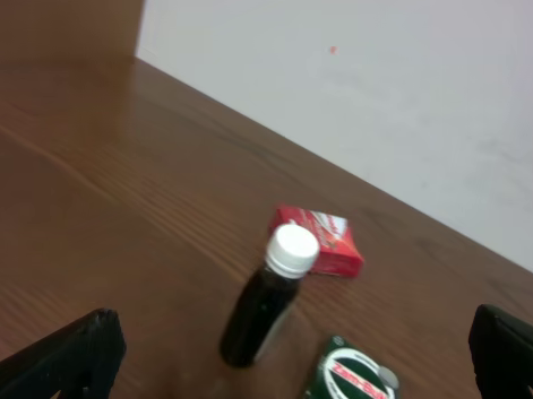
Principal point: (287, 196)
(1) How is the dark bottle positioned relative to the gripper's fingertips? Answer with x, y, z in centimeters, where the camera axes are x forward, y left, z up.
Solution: (12.5, -0.4, 0.3)
